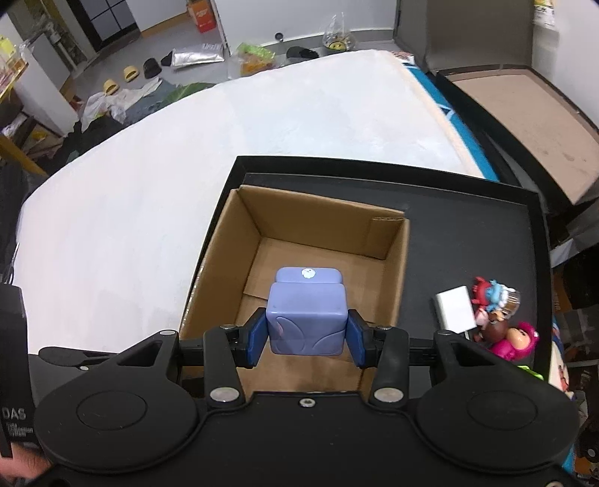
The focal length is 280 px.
Is there an open brown cardboard box in this image? Answer in JSON.
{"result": true}
Give the pixel coordinates of a black tray. Answer in JSON.
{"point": [467, 239]}
From this vantage point, how far off is point <221, 359> in m? Answer in JSON.
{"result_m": 0.074}
Depth of the lavender rounded plastic cube at <305, 318> from the viewer in m? Answer in JSON.
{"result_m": 0.126}
